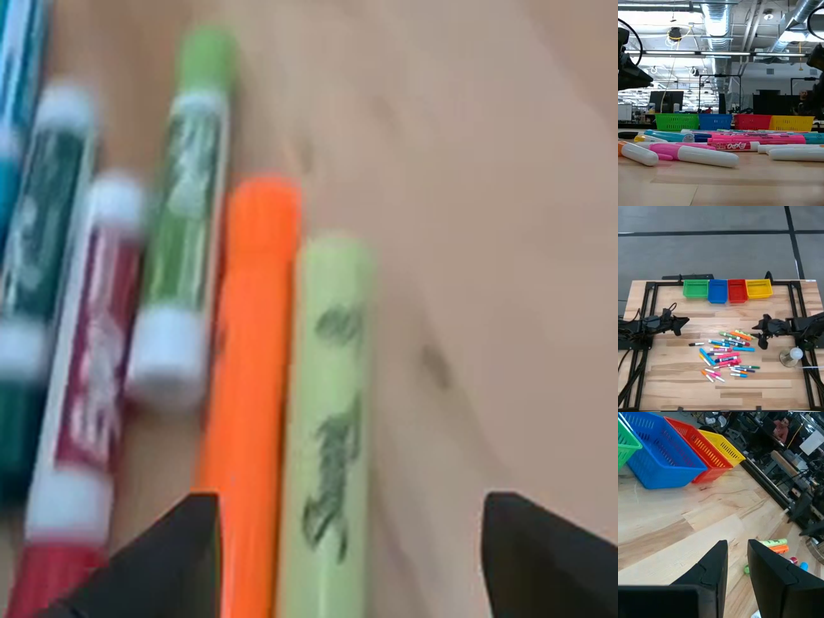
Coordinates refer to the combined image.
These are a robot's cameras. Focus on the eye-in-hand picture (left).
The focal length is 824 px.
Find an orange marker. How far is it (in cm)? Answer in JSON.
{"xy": [251, 401], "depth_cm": 17.2}
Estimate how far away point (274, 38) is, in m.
0.256
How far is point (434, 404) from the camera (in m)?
0.186
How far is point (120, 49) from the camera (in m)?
0.261
